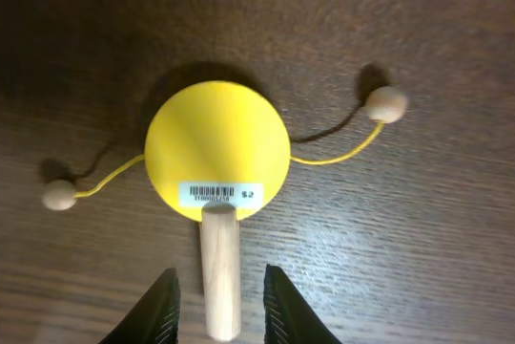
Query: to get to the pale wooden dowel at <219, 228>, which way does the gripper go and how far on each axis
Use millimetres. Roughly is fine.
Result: right: 2, then up: 5, then forward: 22
